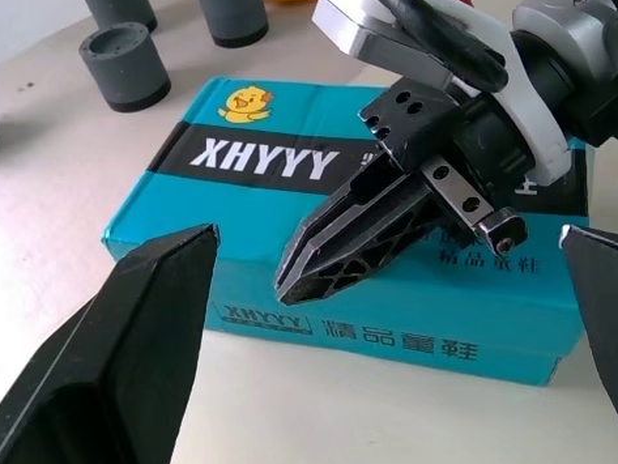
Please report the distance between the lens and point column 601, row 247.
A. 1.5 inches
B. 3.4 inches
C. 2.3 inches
B.
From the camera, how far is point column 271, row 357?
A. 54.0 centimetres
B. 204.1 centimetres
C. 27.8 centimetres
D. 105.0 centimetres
C.
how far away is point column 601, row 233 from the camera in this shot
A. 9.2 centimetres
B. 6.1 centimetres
A.
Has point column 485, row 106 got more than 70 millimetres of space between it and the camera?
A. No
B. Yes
B.
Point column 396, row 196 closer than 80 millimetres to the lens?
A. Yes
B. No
B.
